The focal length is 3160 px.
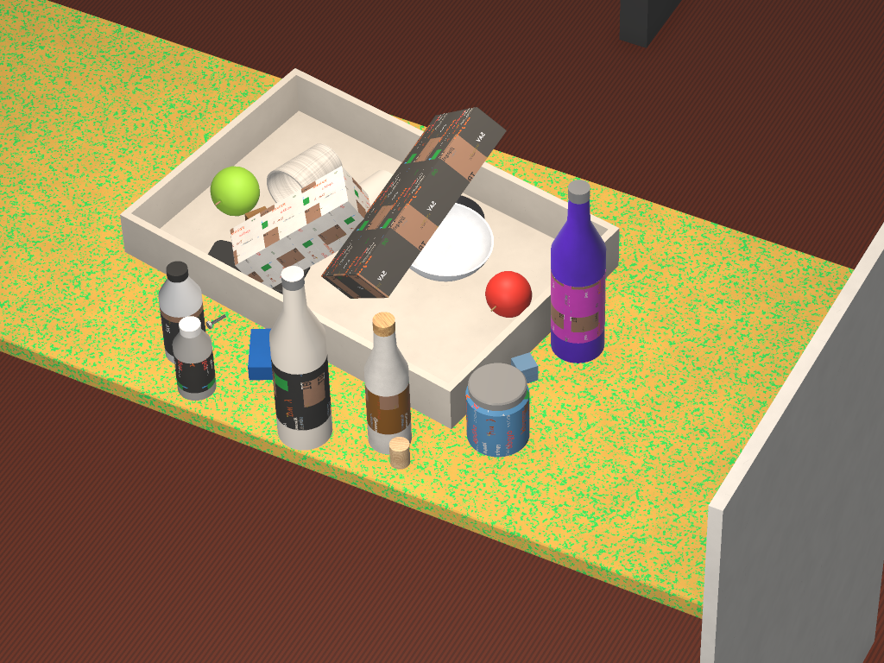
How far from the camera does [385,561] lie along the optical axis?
524.8 cm

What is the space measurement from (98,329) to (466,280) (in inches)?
20.94

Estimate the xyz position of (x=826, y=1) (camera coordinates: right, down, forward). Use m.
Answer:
(0.761, -0.653, 6.244)

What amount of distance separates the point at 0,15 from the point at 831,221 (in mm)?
1651

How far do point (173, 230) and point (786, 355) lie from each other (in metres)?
0.919

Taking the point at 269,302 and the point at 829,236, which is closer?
the point at 269,302

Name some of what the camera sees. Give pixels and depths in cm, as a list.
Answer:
- block [526, 366]: 439.2 cm
- bowl [456, 247]: 455.7 cm

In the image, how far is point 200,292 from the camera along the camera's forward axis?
4389 millimetres

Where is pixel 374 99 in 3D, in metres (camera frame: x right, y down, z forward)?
(-0.130, -0.446, 6.069)

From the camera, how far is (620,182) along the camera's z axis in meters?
5.887

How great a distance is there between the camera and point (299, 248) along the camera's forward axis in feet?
14.692

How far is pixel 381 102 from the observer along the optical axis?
6.063 meters

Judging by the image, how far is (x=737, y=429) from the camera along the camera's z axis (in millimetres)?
4337

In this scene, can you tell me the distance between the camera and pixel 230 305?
451.9cm

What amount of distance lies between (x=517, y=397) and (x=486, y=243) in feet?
1.188

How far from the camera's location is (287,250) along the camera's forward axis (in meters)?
4.478

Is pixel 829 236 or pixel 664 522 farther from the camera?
pixel 829 236
